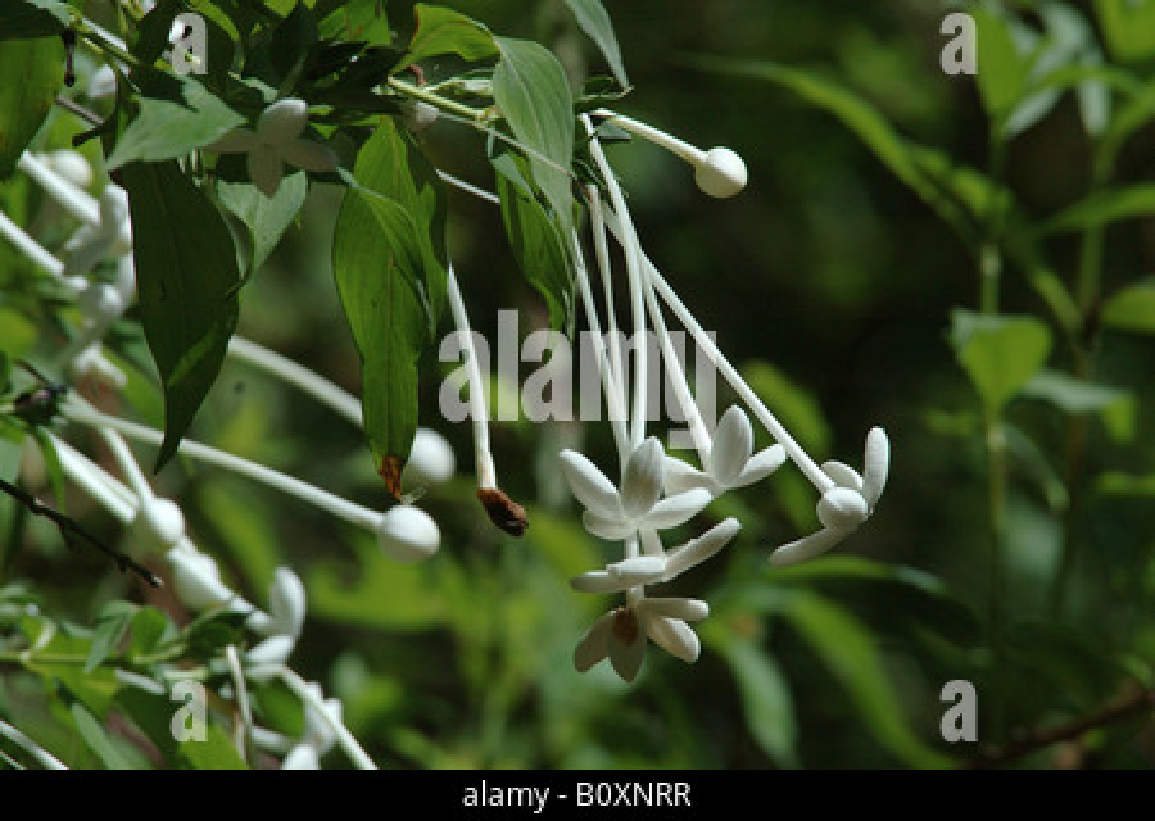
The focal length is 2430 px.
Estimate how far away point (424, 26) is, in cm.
44.1
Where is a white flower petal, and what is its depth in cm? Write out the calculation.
Location: (876, 465)
Endpoints: (871, 509), (879, 429)
Span in pixels = √((879 - 871)² + (509 - 429)²) = 80 px
Real span ≈ 1.5 cm
Distance from the camera = focal length × real span / span in pixels = 2430 × 1.5 / 80 = 45.6 cm
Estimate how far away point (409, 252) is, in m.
0.436
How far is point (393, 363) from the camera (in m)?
0.445
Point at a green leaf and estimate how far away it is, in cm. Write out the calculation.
Location: (391, 286)
Endpoints: (391, 121), (391, 491)
Span in pixels = 491 - 121 = 370 px
Real span ≈ 6.8 cm
Distance from the camera = focal length × real span / span in pixels = 2430 × 6.8 / 370 = 44.7 cm
